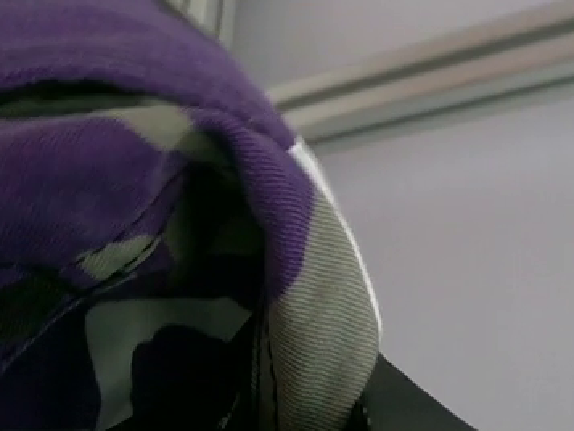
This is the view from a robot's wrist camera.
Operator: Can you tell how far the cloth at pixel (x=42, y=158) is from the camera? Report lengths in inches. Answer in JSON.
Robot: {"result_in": 3.9}
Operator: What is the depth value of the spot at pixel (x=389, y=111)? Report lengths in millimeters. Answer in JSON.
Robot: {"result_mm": 372}
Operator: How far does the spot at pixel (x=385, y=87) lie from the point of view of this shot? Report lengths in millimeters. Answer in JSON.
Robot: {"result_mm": 373}
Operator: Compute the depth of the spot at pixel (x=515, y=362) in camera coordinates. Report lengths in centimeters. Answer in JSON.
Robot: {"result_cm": 35.3}
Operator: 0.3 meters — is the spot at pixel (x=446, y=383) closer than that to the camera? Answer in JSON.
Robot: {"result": false}
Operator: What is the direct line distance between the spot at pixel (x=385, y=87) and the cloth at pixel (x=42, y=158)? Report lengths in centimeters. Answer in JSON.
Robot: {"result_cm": 29.7}
